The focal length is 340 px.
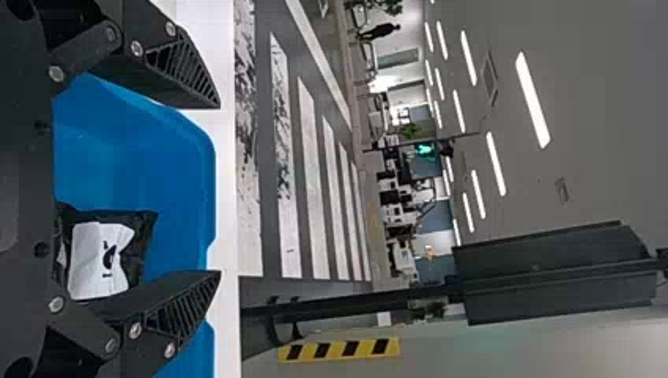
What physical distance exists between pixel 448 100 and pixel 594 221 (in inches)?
198.42

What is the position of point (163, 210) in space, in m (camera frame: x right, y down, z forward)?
(-0.182, 0.024, 0.353)

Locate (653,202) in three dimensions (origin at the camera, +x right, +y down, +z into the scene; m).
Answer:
(2.296, 0.110, 2.485)

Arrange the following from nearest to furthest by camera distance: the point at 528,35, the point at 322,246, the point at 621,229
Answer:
1. the point at 621,229
2. the point at 322,246
3. the point at 528,35

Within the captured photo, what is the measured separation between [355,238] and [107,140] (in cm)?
535.9

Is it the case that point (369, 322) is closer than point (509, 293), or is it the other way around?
point (509, 293)

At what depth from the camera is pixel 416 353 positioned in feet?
6.654

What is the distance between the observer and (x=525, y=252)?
1.446 meters

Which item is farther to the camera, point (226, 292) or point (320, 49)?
point (320, 49)

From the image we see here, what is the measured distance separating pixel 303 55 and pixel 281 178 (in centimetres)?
213.7

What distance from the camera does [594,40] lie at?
112.25 inches

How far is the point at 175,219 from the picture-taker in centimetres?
35.0

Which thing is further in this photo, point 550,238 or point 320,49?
point 320,49

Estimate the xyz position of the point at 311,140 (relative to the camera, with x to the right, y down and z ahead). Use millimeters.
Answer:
(-323, -534, 3939)

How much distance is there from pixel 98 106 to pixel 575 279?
156.9cm

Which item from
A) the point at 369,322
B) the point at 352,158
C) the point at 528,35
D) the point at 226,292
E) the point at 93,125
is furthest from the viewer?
the point at 352,158

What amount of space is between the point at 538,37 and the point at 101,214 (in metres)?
4.689

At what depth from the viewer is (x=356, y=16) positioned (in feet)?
25.850

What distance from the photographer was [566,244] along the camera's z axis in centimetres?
142.4

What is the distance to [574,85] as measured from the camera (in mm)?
3276

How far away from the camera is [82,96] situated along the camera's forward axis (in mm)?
275

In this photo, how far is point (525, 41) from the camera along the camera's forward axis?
4.197 metres

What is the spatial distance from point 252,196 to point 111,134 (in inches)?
78.85
